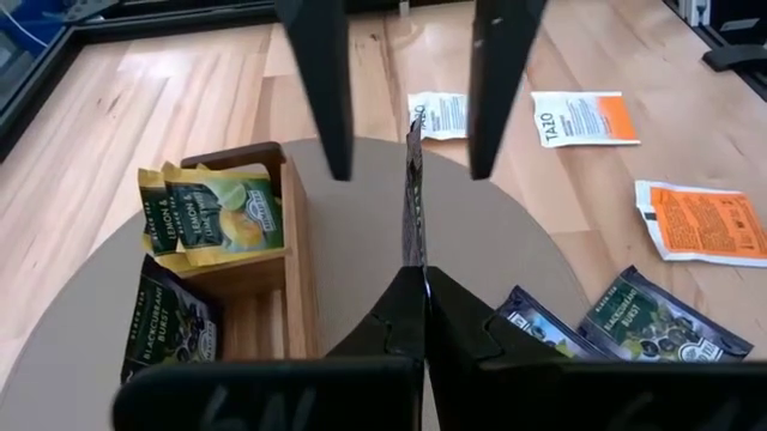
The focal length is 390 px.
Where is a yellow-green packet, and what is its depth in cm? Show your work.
Position in the image: (228, 213)
Opposite edges: (177, 218), (273, 198)
Apparent size = √((273 − 177)² + (218 − 198)²) = 98 px
Actual size ≈ 6.6 cm
Distance = focal length × actual size ÷ apparent size = 390 × 6.6 ÷ 98 = 26.3 cm
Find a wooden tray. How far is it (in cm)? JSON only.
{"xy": [261, 286], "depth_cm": 26.3}
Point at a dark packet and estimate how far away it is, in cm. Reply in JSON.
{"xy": [640, 323], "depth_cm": 24.1}
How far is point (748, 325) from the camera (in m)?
0.240
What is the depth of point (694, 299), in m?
0.252
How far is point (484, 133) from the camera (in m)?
0.099
